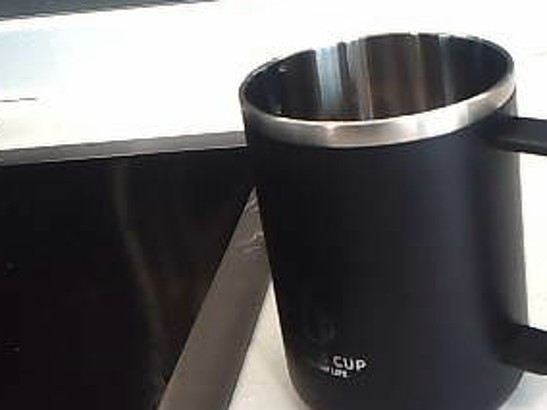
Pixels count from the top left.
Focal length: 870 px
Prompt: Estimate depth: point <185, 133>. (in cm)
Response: approximately 54.5 cm

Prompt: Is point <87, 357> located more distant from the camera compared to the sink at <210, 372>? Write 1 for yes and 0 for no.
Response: 1

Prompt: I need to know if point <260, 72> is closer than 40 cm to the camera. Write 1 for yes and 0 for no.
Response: 1

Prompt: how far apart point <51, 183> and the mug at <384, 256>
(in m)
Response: approximately 0.326 m

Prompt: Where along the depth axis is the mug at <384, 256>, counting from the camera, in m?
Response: approximately 0.243 m

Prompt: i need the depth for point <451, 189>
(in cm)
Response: approximately 23.6 cm

